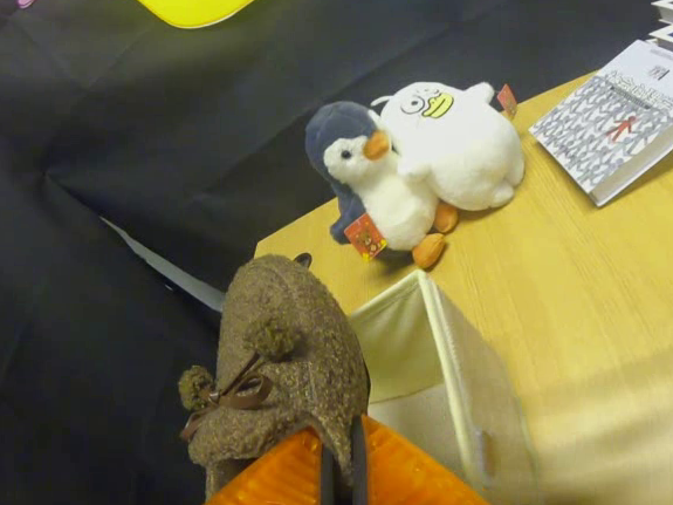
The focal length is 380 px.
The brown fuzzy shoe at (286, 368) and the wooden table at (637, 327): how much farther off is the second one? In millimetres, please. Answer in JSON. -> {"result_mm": 121}
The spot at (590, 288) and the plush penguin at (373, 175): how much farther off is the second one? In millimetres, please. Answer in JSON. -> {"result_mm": 101}
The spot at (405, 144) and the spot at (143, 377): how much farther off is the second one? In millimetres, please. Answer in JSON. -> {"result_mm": 329}
